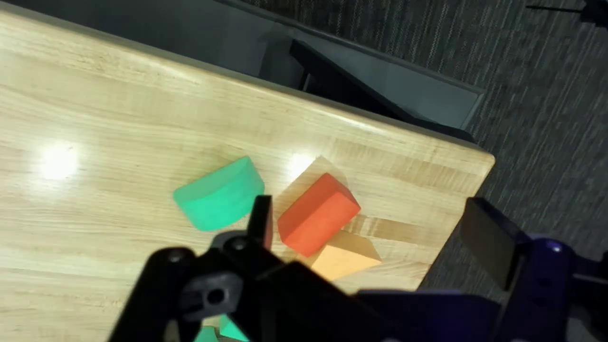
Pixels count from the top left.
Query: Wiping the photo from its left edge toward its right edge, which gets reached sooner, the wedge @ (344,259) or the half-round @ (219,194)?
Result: the half-round
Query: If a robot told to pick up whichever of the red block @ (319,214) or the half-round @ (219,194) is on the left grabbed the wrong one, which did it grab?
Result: the red block
